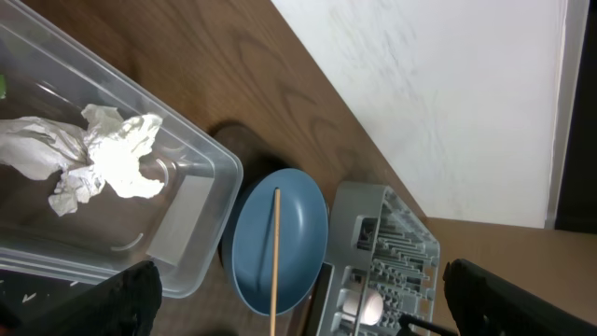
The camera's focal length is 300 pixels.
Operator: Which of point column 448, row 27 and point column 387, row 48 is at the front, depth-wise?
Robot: point column 448, row 27
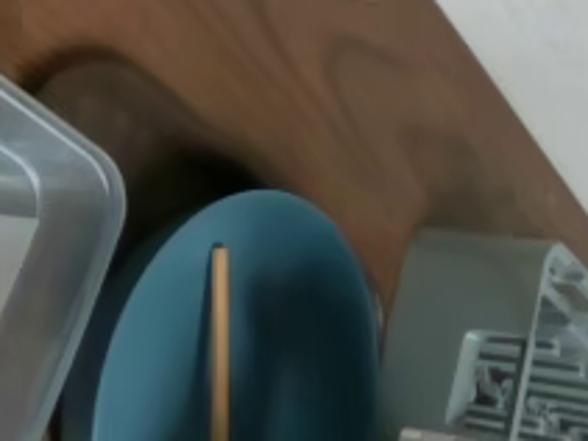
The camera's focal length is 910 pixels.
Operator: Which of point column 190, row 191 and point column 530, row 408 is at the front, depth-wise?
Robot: point column 190, row 191
